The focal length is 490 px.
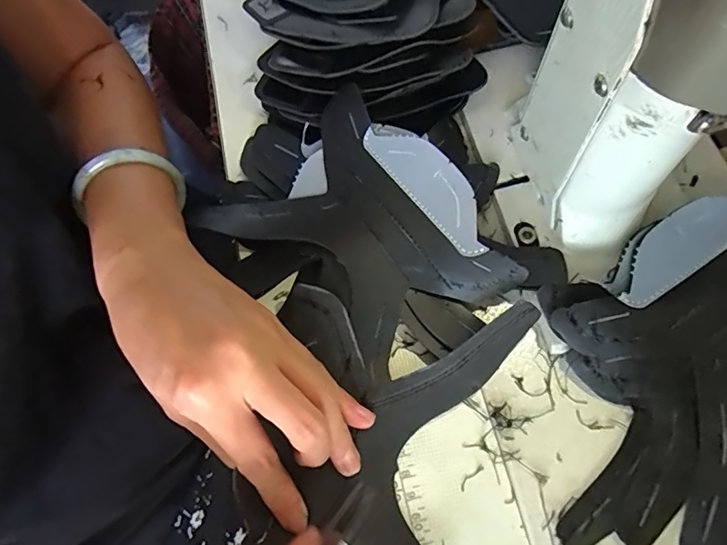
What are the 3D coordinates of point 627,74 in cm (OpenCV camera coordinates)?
(9.5, -7.1, 17.5)

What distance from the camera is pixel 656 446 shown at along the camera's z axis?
0.232m

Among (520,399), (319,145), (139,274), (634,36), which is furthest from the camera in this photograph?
(319,145)

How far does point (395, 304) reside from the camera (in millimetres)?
262

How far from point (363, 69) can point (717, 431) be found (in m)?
0.264

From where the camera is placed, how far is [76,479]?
0.317 meters

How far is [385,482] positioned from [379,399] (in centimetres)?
3.9

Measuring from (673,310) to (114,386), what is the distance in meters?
0.328

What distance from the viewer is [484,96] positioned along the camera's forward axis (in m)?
0.306

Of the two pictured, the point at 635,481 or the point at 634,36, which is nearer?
the point at 634,36

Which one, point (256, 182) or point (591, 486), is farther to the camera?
point (256, 182)

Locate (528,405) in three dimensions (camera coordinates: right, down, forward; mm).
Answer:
(85, 68, 250)

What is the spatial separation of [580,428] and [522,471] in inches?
1.46

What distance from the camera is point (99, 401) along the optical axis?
0.310 meters

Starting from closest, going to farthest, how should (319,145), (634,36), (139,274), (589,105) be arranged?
(634,36)
(589,105)
(139,274)
(319,145)

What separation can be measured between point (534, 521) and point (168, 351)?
0.186 metres

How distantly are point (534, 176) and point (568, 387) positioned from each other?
0.118m

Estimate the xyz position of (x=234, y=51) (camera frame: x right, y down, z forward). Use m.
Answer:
(-0.089, -0.153, 0.336)

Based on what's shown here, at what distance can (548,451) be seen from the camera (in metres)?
0.241

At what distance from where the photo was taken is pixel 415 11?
11.04 inches

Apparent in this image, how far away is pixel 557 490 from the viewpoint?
234mm

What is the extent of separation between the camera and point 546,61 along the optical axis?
226 mm

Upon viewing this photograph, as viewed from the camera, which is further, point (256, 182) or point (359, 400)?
point (256, 182)
